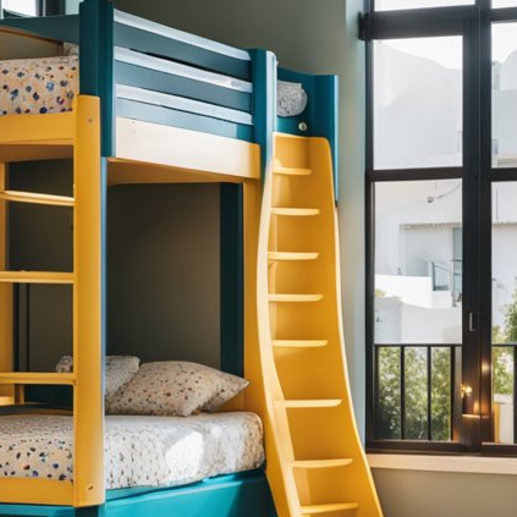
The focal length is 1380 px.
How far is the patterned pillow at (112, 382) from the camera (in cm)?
643.0
